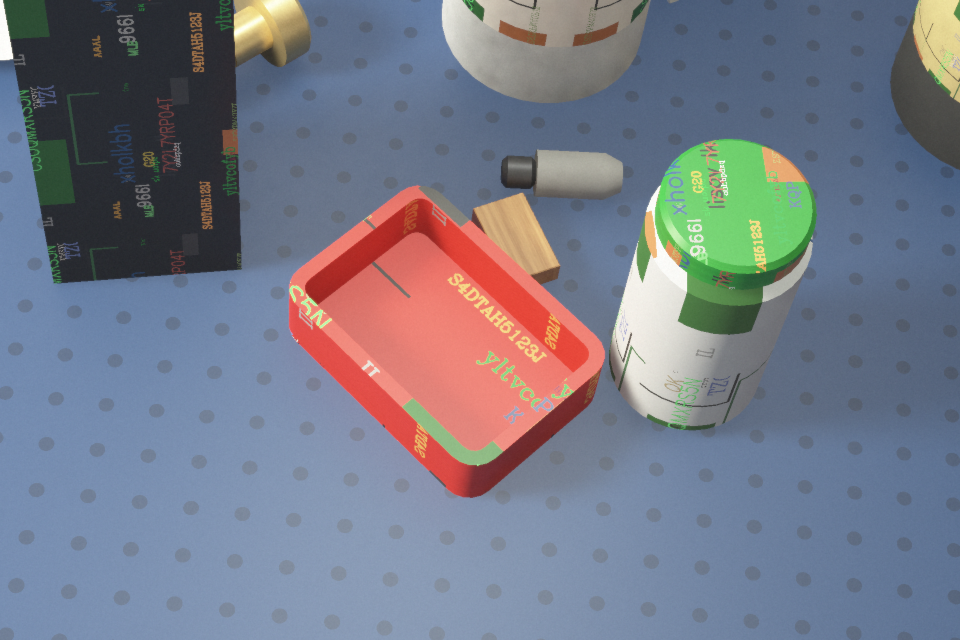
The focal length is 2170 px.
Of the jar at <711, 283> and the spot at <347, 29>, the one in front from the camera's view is the jar at <711, 283>.
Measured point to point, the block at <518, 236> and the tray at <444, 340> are 54mm apart.
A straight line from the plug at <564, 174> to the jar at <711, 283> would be 147mm long.
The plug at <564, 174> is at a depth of 890mm.
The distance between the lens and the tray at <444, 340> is 864mm.
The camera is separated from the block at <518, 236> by 881mm.
